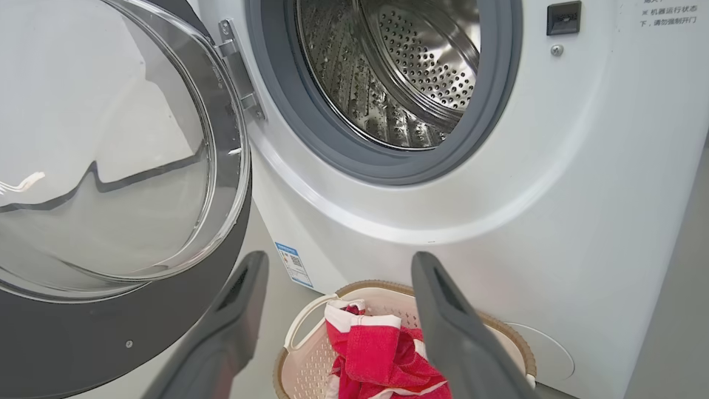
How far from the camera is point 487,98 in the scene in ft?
1.163

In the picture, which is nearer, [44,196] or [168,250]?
[44,196]

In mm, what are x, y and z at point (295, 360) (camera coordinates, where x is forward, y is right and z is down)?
(503, -85, 234)

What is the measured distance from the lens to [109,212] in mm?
356

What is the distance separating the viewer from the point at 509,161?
0.376 metres

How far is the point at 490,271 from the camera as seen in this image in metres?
0.438

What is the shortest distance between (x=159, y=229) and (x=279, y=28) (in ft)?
1.021

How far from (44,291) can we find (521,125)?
45.4 cm

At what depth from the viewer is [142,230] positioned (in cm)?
38.5

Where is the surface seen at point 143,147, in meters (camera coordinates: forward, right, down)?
(0.396, -0.237, -0.058)

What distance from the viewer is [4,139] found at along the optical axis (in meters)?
0.280

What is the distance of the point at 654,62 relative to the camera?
0.845ft

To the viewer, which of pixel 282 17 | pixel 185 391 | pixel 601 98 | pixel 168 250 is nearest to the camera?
pixel 185 391

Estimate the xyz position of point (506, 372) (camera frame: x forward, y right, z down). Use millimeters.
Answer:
(67, 29, 33)

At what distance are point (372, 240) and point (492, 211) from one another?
0.188 metres

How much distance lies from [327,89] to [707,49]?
45.7 cm

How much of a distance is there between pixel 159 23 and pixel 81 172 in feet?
0.629

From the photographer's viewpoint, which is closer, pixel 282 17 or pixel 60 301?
pixel 60 301

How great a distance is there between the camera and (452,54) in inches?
29.22

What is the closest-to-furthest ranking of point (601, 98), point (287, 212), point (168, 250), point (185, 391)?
point (185, 391) → point (601, 98) → point (168, 250) → point (287, 212)

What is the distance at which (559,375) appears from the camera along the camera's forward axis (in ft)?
1.525

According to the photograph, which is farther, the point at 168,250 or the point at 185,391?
the point at 168,250

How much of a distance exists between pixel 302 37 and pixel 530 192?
38.4cm
